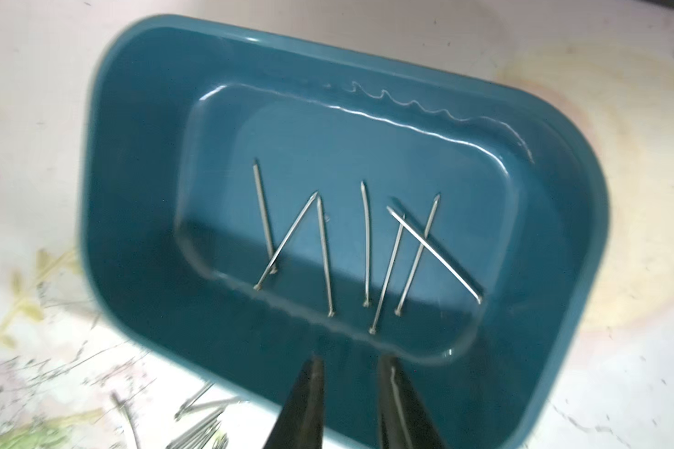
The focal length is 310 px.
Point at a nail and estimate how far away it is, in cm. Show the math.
Location: (393, 212)
Endpoints: (387, 206), (481, 301)
Size in pixels = √((481 - 387)² + (301 - 206)²) = 134 px
Physical size ≈ 7.7 cm
Distance = focal length × physical size / size in pixels = 310 × 7.7 / 134 = 17.8 cm
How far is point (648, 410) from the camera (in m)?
0.175
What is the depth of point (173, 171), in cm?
21.4
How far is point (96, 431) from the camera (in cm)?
28.7
